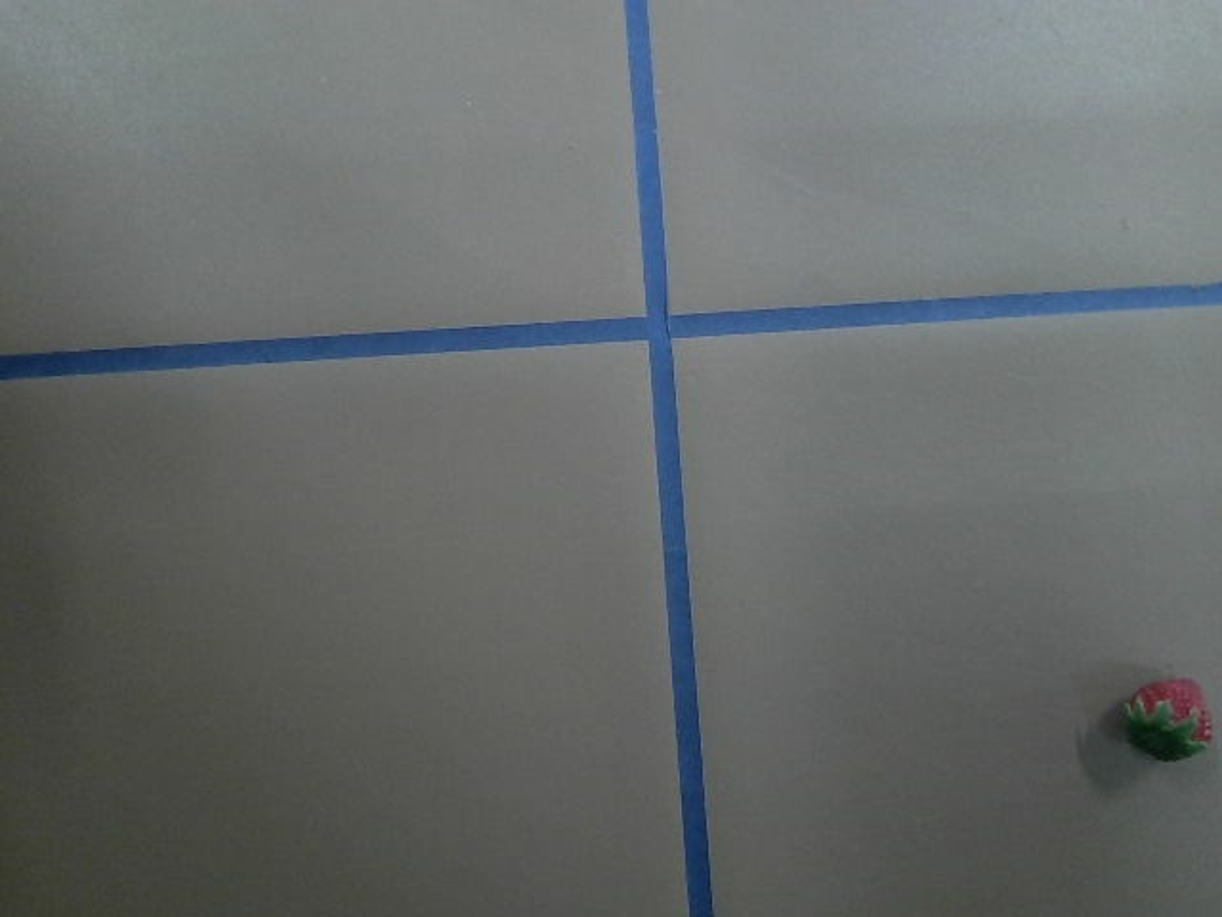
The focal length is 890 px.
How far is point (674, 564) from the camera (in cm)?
36.9
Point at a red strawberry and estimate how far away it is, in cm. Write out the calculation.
Pixel: (1169, 717)
Edge pixels: (1163, 683), (1175, 758)
Size in the image = sqrt((1175 - 1163)**2 + (758 - 683)**2) = 76 px
True size ~ 2.9 cm
Depth = focal length * true size / size in the image = 890 * 2.9 / 76 = 34.0 cm
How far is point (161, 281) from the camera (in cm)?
36.6
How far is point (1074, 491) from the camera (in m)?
0.377
